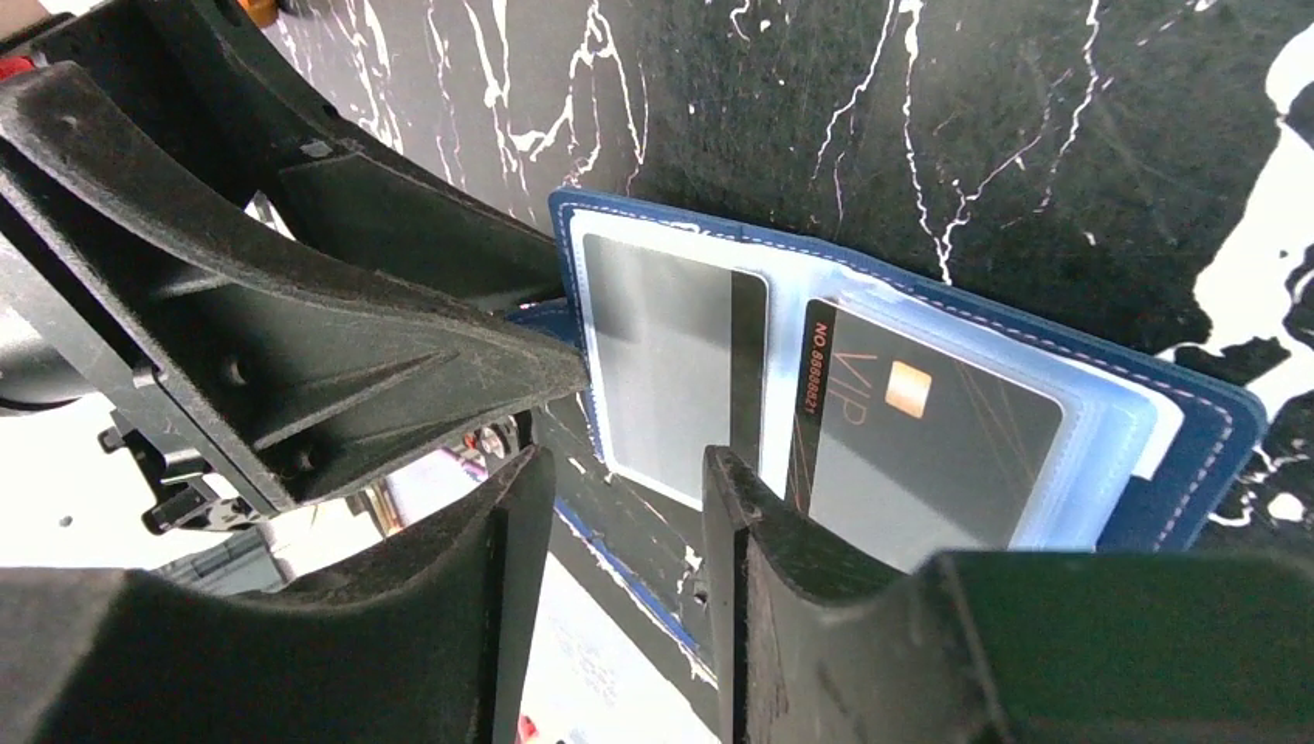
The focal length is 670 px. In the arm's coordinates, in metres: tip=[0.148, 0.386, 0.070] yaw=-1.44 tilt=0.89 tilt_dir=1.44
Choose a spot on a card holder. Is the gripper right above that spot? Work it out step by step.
Card holder: at (1152, 515)
Going straight down, the gripper lands at: (744, 386)
Error right in the picture ≈ 0.084 m
Error up in the picture ≈ 0.018 m, ignoring height (the point only appears below the landing spot because of the viewpoint)
Picture right, in the arm's axes = (cos(yaw), sin(yaw)) = (cos(-1.44), sin(-1.44)) = (0.130, -0.991)
Picture up, in the arm's axes = (-sin(yaw), cos(yaw)) = (0.991, 0.130)
Move = error right · picture right + error up · picture up = 0.084 · (0.130, -0.991) + 0.018 · (0.991, 0.130) = (0.029, -0.081) m
New position = tip + move = (0.148, 0.386) + (0.029, -0.081) = (0.177, 0.305) m
Distance to move = √(0.029² + (-0.081)²) = 0.086 m
Lined up (within 0.02 m)? 0.086 ≥ 0.02, so no
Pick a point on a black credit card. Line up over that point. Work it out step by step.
Black credit card: at (924, 434)
Going straight down, the gripper lands at: (744, 386)
Error right in the picture ≈ 0.045 m
Error up in the picture ≈ 0.013 m, ignoring height (the point only appears below the landing spot because of the viewpoint)
Picture right, in the arm's axes = (cos(yaw), sin(yaw)) = (cos(-1.44), sin(-1.44)) = (0.130, -0.991)
Picture up, in the arm's axes = (-sin(yaw), cos(yaw)) = (0.991, 0.130)
Move = error right · picture right + error up · picture up = 0.045 · (0.130, -0.991) + 0.013 · (0.991, 0.130) = (0.019, -0.043) m
New position = tip + move = (0.148, 0.386) + (0.019, -0.043) = (0.167, 0.343) m
Distance to move = √(0.019² + (-0.043)²) = 0.047 m
Lined up before the move (within 0.02 m)? 0.047 ≥ 0.02, so no
